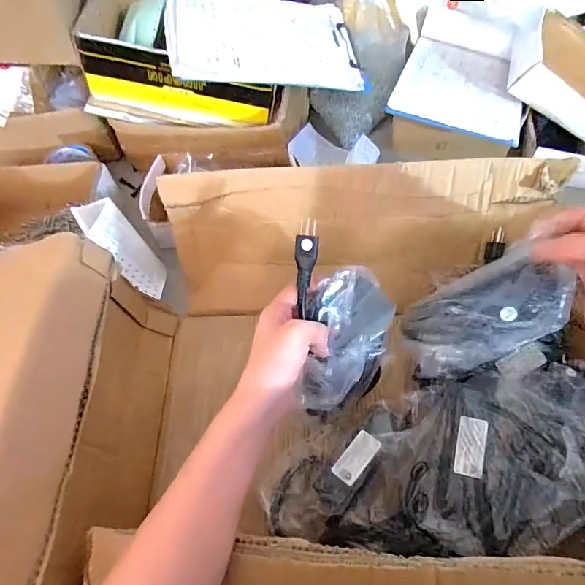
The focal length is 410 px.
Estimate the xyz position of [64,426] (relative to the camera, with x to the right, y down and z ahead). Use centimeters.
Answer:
(-20.8, 12.3, 38.5)

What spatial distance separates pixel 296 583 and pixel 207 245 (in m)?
0.429

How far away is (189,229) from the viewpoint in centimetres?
59.1

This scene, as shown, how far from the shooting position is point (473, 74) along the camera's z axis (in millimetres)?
751

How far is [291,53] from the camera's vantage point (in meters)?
0.700

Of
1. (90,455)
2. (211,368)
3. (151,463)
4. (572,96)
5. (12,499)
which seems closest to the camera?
(12,499)

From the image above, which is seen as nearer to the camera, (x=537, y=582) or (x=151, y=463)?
(x=537, y=582)

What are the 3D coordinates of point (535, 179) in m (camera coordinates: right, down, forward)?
(0.309, -0.144, 0.517)

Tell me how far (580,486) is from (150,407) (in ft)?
1.589

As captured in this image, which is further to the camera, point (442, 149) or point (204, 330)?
point (442, 149)

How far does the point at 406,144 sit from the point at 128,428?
0.655 m

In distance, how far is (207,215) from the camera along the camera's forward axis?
22.70 inches

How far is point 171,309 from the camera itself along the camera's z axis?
62.8 centimetres

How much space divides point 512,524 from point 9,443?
17.38 inches

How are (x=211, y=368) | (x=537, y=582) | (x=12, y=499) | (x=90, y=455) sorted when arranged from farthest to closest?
(x=211, y=368) > (x=90, y=455) > (x=12, y=499) > (x=537, y=582)

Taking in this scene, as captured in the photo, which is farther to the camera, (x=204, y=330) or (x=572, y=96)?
(x=572, y=96)

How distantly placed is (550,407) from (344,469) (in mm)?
223

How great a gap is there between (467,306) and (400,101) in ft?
1.320

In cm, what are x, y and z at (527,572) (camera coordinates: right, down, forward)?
(17.8, 21.2, 30.0)

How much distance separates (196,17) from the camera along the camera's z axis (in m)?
0.695

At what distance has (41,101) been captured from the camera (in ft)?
2.364

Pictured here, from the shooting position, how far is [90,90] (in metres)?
0.708

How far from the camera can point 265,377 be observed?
35.2cm
